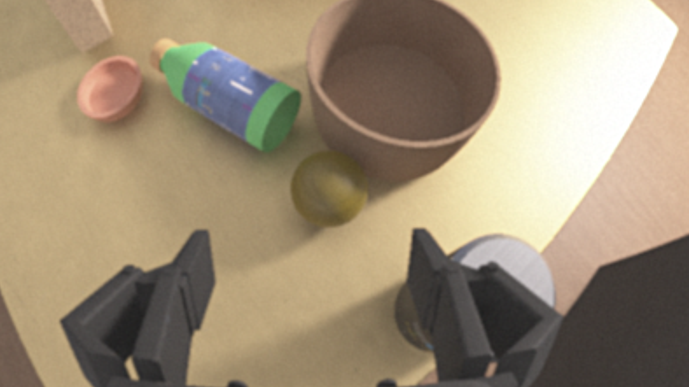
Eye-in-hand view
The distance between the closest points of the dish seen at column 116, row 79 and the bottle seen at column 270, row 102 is 1.6 centimetres.
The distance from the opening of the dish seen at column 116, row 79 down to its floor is 1.2 centimetres.
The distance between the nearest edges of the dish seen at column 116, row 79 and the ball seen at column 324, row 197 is 17.2 centimetres.
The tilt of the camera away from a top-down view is 19 deg.
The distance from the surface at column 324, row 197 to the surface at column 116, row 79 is 25.2 centimetres.
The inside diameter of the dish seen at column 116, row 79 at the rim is 6.2 centimetres.
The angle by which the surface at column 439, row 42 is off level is 86 deg.
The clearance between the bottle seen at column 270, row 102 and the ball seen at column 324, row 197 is 3.3 centimetres.
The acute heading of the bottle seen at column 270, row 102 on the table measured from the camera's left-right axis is 31 deg.
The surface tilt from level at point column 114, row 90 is 0 deg.
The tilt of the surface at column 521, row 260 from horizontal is 0 deg.
